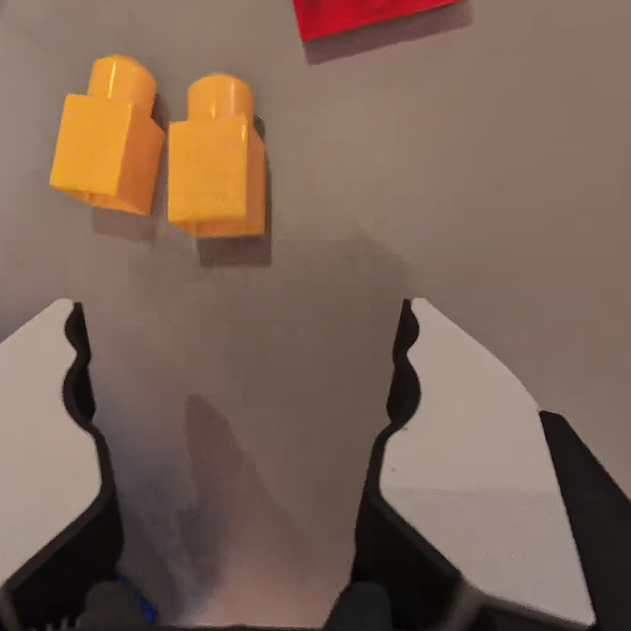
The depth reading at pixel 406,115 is 8.0in.
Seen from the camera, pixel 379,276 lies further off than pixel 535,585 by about 5.4in.
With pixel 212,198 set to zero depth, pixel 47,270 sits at 1.6in.
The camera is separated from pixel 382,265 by 8.0in.
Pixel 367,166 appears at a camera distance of 8.0in.
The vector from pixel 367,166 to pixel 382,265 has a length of 1.6in.
